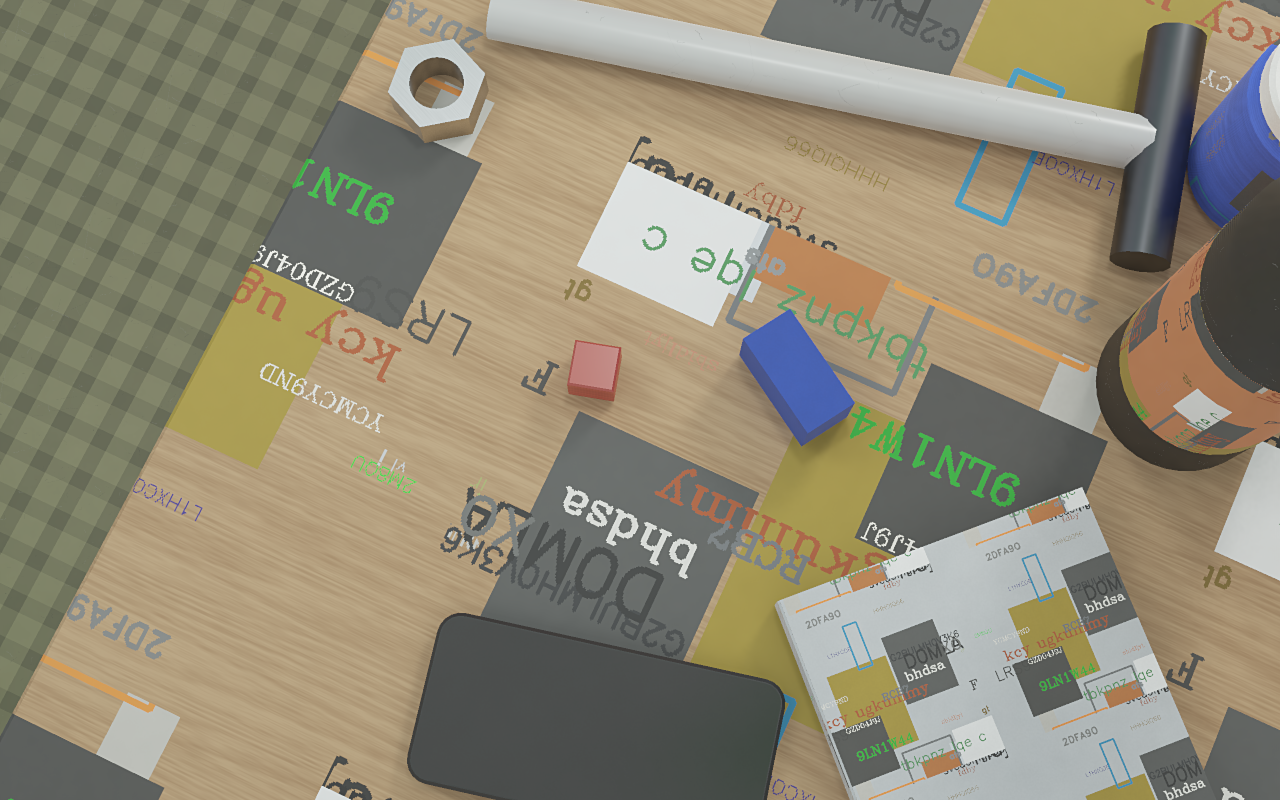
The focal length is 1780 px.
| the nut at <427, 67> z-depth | 811 mm. |
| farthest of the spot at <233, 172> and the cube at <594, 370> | The spot at <233, 172>. |
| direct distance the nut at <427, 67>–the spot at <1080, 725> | 407 mm. |
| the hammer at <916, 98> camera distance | 795 mm. |
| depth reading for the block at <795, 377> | 761 mm. |
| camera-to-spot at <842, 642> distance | 751 mm. |
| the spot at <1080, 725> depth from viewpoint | 744 mm. |
